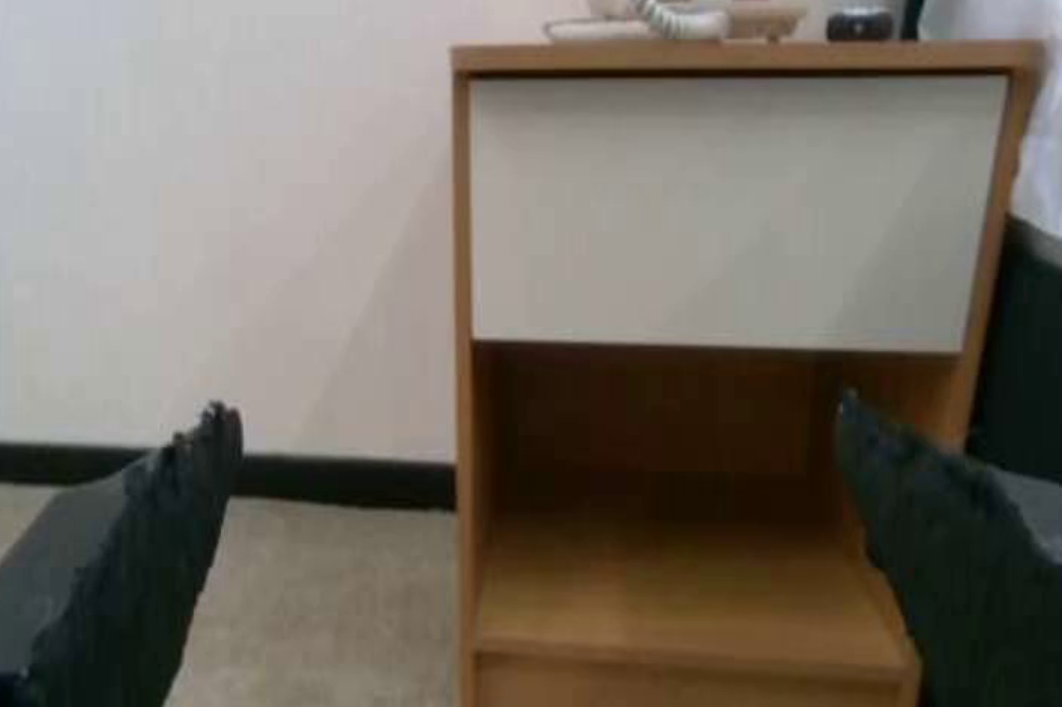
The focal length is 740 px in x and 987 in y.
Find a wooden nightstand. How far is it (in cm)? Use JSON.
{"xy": [715, 237], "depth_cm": 51.3}
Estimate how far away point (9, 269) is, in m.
0.94
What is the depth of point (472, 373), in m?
0.58
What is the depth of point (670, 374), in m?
0.86
